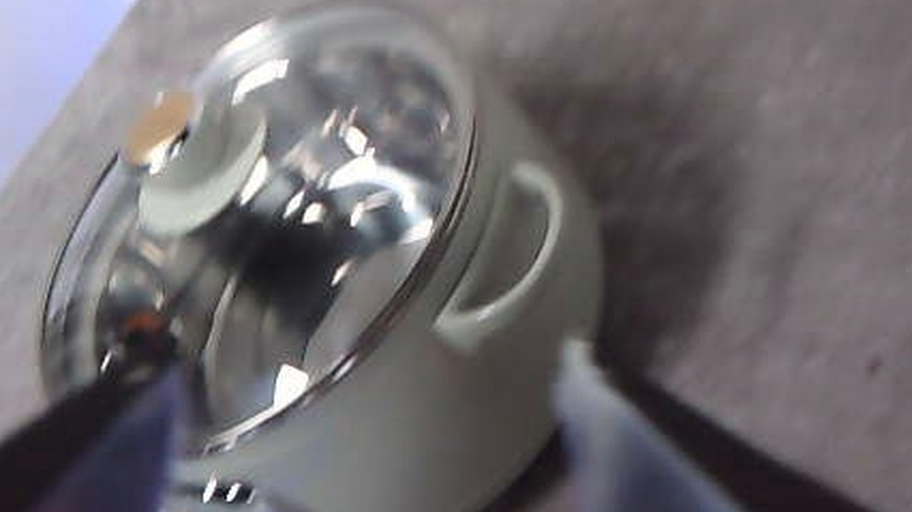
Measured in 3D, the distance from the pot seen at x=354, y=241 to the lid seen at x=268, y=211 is 0.050 m.
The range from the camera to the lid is 0.509 m.
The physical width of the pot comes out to 0.214 m.
